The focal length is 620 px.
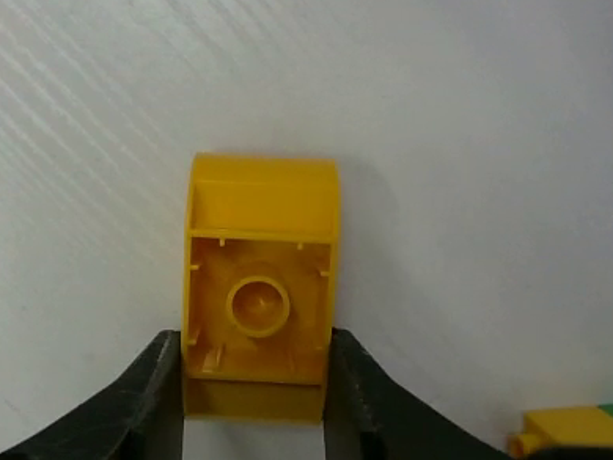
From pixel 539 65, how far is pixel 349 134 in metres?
0.047

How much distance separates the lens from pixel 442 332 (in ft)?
0.508

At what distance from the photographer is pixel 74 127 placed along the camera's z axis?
14.0 centimetres

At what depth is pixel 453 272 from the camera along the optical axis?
0.153m

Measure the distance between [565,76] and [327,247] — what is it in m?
0.071

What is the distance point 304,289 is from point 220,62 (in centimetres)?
5.5

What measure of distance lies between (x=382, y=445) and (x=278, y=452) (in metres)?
0.082

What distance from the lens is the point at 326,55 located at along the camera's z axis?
145 mm

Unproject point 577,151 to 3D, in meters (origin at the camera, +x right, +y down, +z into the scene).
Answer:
(0.064, -0.019, 0.153)

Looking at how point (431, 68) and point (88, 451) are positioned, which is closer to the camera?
point (88, 451)

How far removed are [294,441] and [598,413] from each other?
0.075 metres

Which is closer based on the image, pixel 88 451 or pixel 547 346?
pixel 88 451

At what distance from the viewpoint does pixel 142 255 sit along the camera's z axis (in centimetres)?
14.5

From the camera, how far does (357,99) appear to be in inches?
5.77

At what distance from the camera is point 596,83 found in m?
0.152

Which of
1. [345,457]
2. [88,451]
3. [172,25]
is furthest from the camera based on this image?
[172,25]

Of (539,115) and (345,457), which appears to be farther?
(539,115)

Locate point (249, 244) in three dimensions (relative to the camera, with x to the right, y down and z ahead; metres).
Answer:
(-0.012, 0.003, 0.132)

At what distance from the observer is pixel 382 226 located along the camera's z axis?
0.150 metres

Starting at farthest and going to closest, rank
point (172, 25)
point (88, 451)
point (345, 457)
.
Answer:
point (172, 25), point (345, 457), point (88, 451)

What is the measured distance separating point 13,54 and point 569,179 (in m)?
0.134

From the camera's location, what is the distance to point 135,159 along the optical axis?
0.142 meters

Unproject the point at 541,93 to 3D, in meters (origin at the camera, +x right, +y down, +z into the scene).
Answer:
(0.055, -0.032, 0.151)
